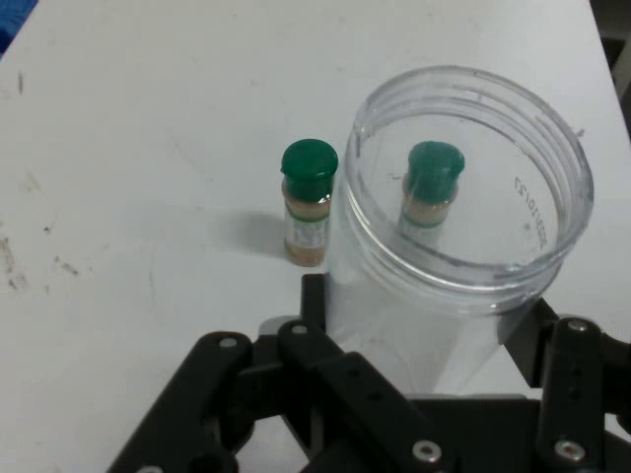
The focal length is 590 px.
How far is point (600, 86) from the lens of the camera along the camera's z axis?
57.3 centimetres

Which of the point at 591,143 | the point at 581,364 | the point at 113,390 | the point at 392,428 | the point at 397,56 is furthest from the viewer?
the point at 397,56

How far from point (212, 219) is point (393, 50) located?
0.871ft

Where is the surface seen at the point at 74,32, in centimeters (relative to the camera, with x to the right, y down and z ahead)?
(-24.3, -20.5, 60.5)

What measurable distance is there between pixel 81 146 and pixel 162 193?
0.300ft

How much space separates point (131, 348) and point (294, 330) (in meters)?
0.291

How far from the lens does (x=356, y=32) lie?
614 millimetres

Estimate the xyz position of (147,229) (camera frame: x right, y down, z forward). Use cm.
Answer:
(-13.1, -0.5, 46.6)

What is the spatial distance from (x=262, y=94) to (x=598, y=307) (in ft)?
1.106

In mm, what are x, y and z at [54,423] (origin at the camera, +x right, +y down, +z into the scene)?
(-164, 118, 378)

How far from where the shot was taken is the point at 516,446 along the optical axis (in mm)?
106

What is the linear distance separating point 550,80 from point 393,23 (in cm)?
16.7

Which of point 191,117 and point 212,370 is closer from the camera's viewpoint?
point 212,370

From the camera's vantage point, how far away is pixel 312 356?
134mm

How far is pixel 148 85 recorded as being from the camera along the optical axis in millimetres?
561

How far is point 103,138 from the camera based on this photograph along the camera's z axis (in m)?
0.521

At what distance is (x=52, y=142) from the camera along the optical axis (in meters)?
0.517

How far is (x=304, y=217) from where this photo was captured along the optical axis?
1.315 feet

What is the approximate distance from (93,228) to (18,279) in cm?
6.4

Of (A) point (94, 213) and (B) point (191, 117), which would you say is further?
(B) point (191, 117)

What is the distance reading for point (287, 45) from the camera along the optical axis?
0.599 m

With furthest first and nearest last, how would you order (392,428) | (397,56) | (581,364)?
(397,56) → (581,364) → (392,428)
